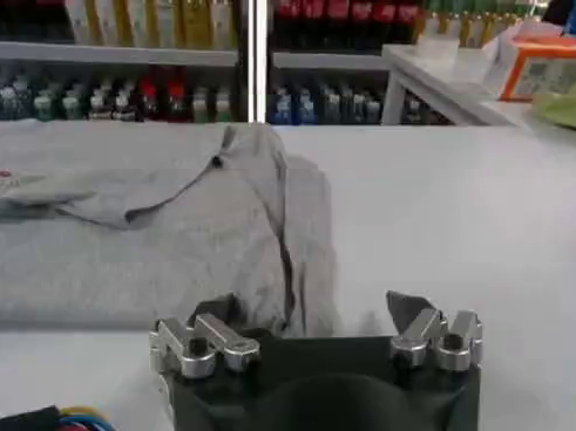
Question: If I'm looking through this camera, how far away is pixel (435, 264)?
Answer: Around 26.8 cm.

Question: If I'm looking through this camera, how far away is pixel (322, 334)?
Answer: Around 21.0 cm.

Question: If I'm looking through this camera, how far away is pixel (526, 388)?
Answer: Around 18.8 cm.

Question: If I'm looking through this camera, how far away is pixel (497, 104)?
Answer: Around 61.9 cm.

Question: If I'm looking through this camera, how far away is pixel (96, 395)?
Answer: Around 17.5 cm.

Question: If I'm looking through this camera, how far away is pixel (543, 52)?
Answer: Around 59.4 cm.

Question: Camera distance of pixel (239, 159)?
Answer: Around 38.1 cm.

